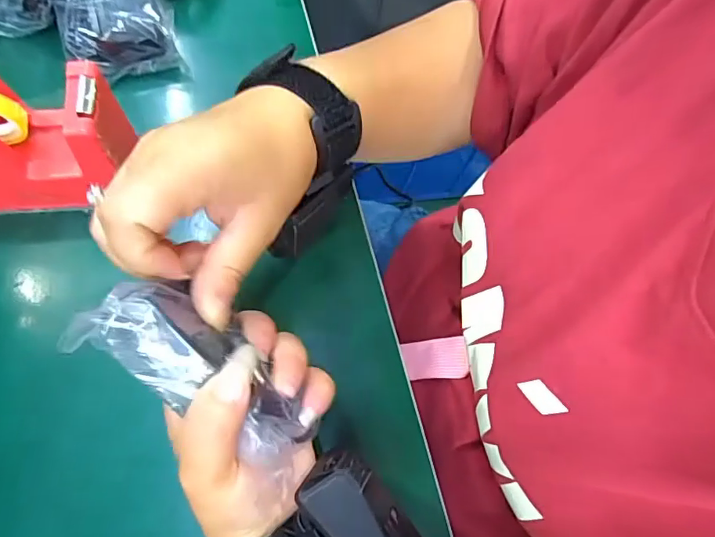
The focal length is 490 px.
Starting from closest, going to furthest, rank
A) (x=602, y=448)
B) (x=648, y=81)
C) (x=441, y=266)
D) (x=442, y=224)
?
(x=602, y=448), (x=648, y=81), (x=441, y=266), (x=442, y=224)

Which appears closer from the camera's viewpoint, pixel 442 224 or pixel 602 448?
pixel 602 448

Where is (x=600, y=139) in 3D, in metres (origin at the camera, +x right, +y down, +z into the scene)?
(0.099, -0.052, 0.216)

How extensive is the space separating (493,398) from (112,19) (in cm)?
33.5

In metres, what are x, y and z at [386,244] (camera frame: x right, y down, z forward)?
(0.027, -0.021, 0.493)

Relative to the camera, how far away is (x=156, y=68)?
0.361 m

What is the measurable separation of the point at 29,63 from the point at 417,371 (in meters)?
0.376

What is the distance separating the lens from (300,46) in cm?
38.7

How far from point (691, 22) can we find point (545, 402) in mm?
148

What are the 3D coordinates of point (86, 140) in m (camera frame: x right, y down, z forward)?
(-0.144, -0.067, 0.259)

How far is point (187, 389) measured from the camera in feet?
0.618

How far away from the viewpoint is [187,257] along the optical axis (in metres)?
0.210

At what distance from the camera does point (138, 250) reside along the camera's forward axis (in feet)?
0.581

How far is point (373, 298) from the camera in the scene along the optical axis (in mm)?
322

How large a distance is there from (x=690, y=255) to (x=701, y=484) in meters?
0.072

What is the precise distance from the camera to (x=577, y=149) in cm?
22.4

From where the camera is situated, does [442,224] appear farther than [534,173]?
Yes

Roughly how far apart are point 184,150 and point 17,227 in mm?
201

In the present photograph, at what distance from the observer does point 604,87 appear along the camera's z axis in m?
0.216

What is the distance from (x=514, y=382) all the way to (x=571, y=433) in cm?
3.7

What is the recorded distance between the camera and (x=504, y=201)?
0.256 m

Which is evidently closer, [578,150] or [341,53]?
[578,150]

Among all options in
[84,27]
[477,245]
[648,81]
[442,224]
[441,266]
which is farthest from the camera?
[442,224]
